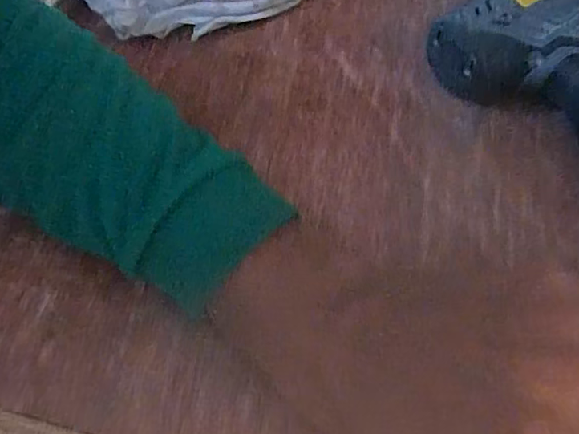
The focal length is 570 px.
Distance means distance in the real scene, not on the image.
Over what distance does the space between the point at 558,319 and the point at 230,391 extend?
0.452ft

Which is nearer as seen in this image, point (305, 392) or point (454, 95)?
point (305, 392)

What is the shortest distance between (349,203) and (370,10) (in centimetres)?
14.1

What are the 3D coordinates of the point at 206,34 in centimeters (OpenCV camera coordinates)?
(-5.2, -11.5, 34.1)

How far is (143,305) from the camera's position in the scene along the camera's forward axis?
0.902 feet

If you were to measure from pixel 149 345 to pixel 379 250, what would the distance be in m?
0.12

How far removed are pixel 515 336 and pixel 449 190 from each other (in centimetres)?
11.2

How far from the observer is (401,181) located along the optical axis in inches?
11.58

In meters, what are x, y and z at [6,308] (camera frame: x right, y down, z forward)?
(-0.136, 0.042, 0.284)

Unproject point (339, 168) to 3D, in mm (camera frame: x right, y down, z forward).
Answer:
(27, -27, 302)

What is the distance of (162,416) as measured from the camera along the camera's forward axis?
0.26m

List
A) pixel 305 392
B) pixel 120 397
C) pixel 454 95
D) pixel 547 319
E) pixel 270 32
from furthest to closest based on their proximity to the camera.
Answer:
1. pixel 270 32
2. pixel 454 95
3. pixel 120 397
4. pixel 305 392
5. pixel 547 319

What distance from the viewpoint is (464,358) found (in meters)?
0.20

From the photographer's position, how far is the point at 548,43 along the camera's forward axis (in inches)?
11.04

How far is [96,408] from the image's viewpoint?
261 mm

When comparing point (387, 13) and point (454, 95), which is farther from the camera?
point (387, 13)

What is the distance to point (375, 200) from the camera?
0.956 feet

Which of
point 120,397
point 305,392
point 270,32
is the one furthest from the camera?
point 270,32

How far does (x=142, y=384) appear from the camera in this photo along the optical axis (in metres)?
0.26

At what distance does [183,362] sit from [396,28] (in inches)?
9.03

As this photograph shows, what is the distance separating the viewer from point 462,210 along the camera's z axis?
28.8cm

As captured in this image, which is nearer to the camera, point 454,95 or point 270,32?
point 454,95
